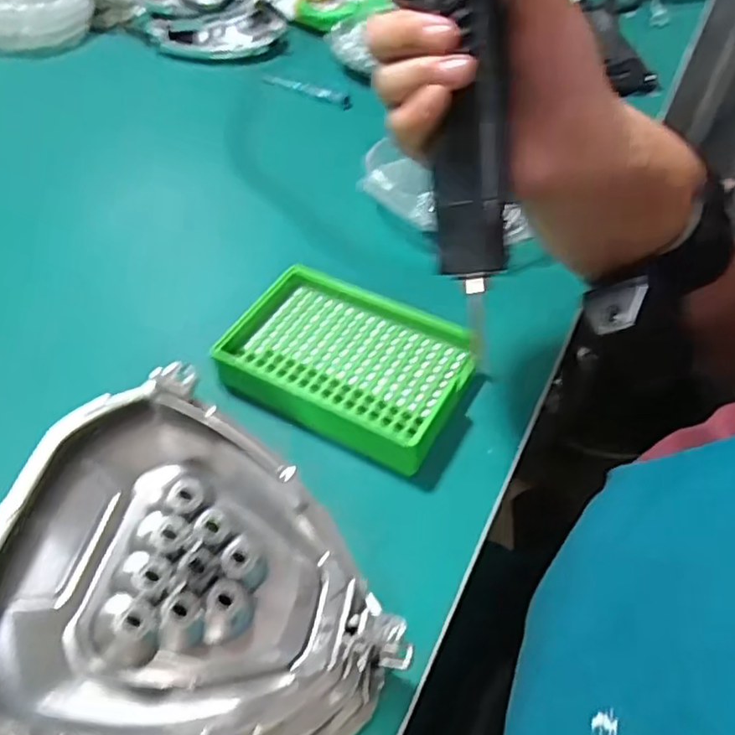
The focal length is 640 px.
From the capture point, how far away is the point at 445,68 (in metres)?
0.254

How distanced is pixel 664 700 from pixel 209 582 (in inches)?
6.58

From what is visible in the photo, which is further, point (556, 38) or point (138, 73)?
point (138, 73)

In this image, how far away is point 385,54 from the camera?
0.271 m

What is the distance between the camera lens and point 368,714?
0.896 feet

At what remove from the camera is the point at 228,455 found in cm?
27.4

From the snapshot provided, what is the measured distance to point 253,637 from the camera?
0.240 m

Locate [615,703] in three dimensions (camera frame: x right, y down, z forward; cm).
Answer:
(9.5, 12.8, 24.6)

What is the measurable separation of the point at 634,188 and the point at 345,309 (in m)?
0.183

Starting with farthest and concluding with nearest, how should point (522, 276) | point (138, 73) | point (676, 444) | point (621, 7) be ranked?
point (621, 7) → point (138, 73) → point (522, 276) → point (676, 444)

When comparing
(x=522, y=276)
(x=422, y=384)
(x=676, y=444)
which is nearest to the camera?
(x=676, y=444)

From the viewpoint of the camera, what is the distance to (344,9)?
0.703 m

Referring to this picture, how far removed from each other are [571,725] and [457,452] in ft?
0.469

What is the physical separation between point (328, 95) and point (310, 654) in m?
0.534

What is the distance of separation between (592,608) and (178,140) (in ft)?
1.783

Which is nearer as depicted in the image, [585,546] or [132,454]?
[132,454]

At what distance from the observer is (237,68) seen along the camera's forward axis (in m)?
0.665

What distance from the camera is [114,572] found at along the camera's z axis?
24.5 cm

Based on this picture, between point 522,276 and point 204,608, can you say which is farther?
point 522,276

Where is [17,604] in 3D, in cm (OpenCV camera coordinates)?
(-12.7, 8.6, 22.7)

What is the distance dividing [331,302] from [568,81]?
19.6 cm

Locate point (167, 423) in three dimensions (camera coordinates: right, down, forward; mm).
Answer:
(-86, 24, 271)

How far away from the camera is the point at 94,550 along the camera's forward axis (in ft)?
0.812
